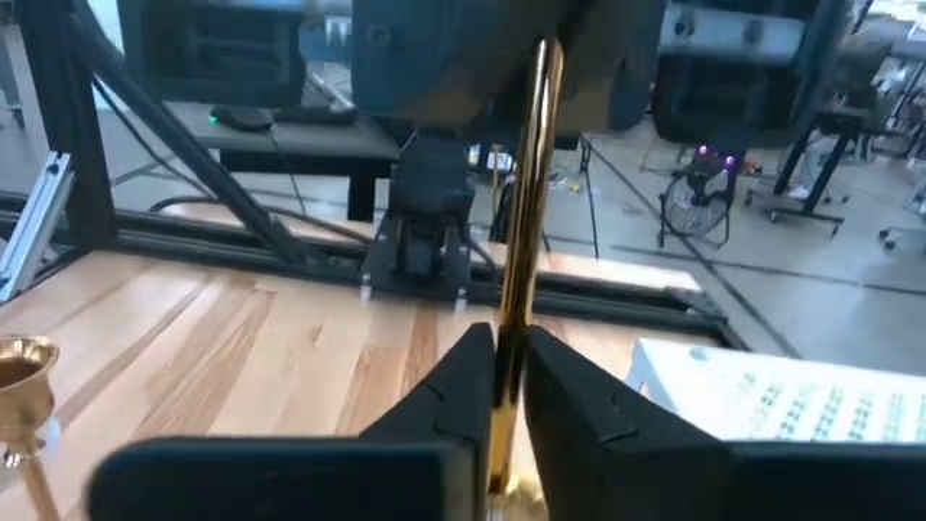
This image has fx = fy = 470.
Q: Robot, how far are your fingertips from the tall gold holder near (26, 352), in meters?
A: 0.185 m
